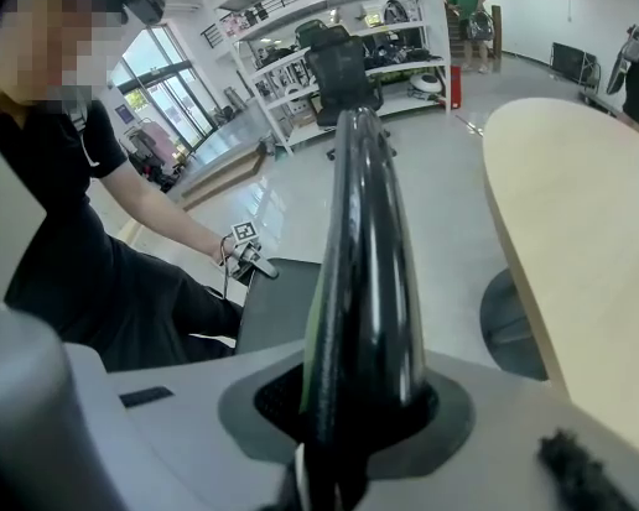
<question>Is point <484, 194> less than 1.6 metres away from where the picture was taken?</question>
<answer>Yes.</answer>
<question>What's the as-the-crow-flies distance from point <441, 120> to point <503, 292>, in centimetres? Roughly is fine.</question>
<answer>It's about 189 centimetres.</answer>
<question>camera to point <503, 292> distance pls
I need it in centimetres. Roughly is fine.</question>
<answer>Point <503, 292> sits about 62 centimetres away.</answer>
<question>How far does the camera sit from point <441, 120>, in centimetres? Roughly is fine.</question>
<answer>That's 145 centimetres.</answer>
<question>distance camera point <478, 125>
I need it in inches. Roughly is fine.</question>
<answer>It's 47 inches away.</answer>
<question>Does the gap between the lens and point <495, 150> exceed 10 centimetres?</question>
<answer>Yes.</answer>
